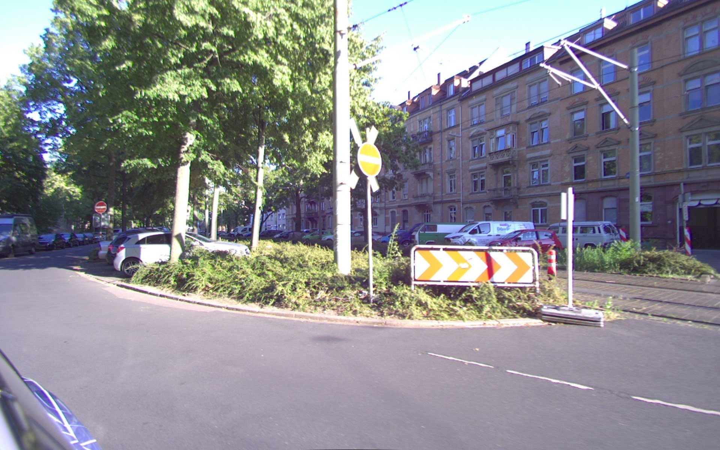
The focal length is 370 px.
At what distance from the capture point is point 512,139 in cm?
3519

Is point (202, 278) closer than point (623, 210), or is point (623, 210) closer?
point (202, 278)

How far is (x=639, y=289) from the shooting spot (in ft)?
26.4

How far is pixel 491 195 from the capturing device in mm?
36963

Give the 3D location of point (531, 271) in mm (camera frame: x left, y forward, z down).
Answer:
(-3076, 6480, 808)

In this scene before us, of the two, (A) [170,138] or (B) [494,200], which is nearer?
(A) [170,138]

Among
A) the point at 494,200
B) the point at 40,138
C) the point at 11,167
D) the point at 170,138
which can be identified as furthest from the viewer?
the point at 494,200

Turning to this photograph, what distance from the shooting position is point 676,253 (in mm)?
11193

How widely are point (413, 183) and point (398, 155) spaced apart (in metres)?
20.0

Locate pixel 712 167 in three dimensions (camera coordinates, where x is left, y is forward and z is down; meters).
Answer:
(-22.09, 23.10, -3.38)

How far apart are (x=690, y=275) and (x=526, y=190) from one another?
25.9 meters

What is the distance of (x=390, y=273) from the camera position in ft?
22.6

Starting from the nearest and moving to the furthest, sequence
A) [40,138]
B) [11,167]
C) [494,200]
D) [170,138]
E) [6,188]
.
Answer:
[170,138] < [40,138] < [6,188] < [11,167] < [494,200]

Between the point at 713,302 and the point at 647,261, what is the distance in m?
5.79

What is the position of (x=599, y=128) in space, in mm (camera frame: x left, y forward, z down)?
(-18901, 28913, -7171)

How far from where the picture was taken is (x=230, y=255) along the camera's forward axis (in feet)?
32.5

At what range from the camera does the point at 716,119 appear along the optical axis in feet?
75.0

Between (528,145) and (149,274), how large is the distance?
1313 inches

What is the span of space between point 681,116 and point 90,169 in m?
42.2

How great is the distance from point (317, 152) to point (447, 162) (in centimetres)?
3474

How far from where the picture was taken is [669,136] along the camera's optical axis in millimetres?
24901

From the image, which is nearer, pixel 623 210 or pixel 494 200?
pixel 623 210

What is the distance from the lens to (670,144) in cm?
2494
